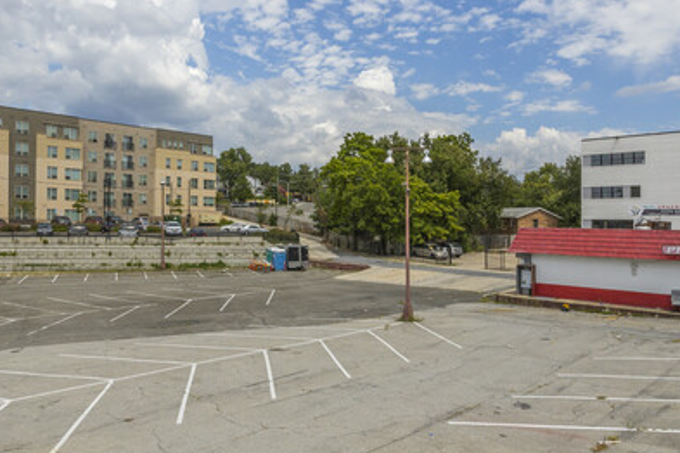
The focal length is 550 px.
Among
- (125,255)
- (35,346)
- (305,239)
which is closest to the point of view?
(35,346)

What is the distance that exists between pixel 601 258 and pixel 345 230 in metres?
37.2

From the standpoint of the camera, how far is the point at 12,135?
75.1m

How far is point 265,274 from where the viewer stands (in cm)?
4688

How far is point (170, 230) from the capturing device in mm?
61981

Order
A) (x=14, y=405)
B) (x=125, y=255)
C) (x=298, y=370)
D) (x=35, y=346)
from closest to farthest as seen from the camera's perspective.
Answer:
(x=14, y=405)
(x=298, y=370)
(x=35, y=346)
(x=125, y=255)

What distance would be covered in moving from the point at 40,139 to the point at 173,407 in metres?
76.8

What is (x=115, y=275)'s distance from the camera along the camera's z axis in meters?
43.3

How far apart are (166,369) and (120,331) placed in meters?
7.25

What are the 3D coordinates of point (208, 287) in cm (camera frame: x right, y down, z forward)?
(-871, 401, 3678)

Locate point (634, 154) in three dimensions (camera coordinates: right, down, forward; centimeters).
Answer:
(2938, -725, 5516)

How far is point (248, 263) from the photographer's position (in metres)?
52.0

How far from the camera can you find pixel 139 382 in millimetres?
15178

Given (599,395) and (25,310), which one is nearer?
(599,395)

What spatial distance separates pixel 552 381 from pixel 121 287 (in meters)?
29.0

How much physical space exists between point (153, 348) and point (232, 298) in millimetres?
12825

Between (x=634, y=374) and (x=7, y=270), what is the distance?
143 ft

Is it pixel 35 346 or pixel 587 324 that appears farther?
pixel 587 324

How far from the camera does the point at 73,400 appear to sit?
13702mm

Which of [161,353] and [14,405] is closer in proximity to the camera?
[14,405]

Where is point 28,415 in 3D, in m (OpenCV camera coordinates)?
(-6.96, 4.21, 12.55)

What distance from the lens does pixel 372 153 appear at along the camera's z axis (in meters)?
62.5

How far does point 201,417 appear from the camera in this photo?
12.5 m
